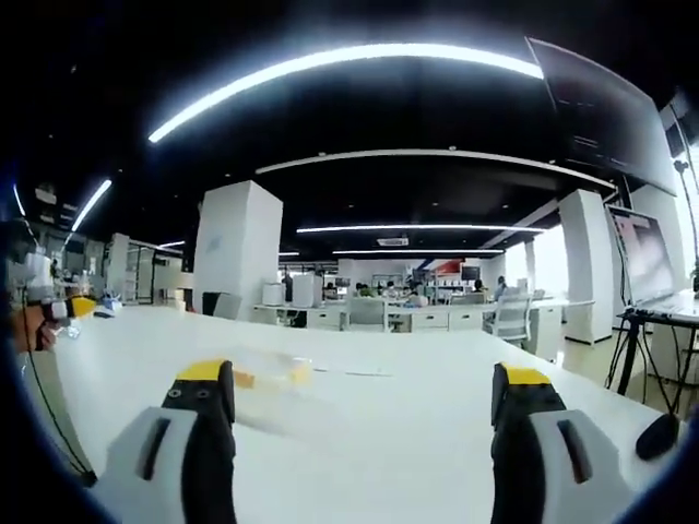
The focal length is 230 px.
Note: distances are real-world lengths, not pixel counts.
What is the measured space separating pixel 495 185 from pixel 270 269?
399.4 centimetres

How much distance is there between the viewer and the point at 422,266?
520.6 centimetres

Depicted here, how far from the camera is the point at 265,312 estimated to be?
322.6cm

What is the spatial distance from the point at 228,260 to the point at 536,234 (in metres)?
6.649

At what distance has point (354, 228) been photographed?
513.9cm

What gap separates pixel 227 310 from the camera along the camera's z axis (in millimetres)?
1748

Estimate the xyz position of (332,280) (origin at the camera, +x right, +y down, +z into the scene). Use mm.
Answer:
(-678, 319, 5219)

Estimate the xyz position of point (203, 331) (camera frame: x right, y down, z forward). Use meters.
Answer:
(-0.743, 0.306, 0.863)

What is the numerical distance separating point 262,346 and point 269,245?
3071 millimetres

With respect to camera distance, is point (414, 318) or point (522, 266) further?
point (522, 266)

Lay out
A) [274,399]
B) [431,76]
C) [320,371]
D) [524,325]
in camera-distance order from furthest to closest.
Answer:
[524,325] > [431,76] > [320,371] > [274,399]

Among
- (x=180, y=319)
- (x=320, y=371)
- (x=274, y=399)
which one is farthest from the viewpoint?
(x=180, y=319)

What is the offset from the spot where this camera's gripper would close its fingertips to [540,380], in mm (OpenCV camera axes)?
(67, -5, -58)

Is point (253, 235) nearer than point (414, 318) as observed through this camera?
No

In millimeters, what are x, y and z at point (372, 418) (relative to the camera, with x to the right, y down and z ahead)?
(17, 254, 323)

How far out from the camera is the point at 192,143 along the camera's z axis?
213.5 centimetres

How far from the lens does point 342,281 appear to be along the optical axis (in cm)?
516.5

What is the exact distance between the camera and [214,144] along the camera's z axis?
2295mm

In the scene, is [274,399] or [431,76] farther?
[431,76]

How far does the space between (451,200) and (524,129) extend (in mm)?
2101

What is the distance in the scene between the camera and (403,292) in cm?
515.7

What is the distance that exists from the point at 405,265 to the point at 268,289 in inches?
129.66

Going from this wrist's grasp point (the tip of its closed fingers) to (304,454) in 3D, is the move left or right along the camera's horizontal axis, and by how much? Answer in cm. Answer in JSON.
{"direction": "left", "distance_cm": 8.6}

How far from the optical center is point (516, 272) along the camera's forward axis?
5.101 m

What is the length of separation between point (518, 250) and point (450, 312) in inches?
175.30

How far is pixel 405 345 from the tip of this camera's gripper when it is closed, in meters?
0.811

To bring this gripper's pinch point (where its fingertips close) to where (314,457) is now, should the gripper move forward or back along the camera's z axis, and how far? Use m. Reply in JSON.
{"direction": "forward", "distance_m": 0.082}
